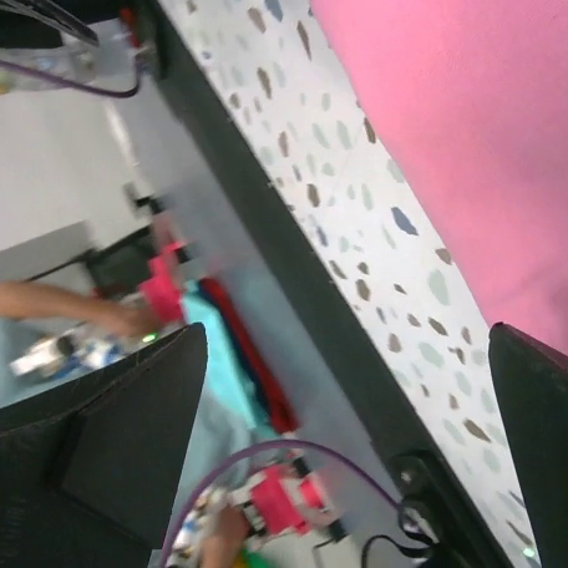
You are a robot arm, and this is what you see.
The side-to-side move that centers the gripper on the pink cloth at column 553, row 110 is 5.3 cm to the right.
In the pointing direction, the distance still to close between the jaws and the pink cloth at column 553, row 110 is 3.1 cm.
